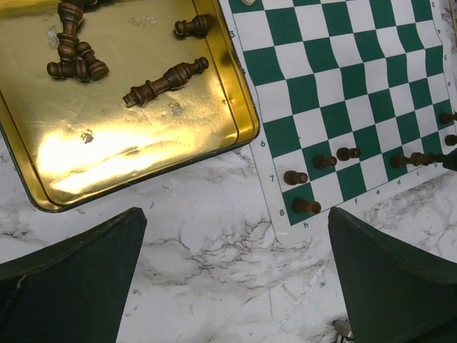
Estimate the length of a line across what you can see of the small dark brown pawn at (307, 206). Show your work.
Physical size ≈ 3.0 cm
Endpoints: (292, 205), (320, 207)
Size in pixels = √((320 - 292)² + (207 - 205)²) = 28 px
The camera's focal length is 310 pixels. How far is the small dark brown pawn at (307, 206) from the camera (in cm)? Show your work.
Distance = focal length · physical size / size in pixels = 310 · 3.0 / 28 = 33.2 cm
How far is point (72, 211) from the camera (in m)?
0.247
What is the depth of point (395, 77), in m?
0.389
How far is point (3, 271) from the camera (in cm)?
7.6
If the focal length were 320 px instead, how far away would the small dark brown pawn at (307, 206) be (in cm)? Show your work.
Distance = focal length · physical size / size in pixels = 320 · 3.0 / 28 = 34.3 cm
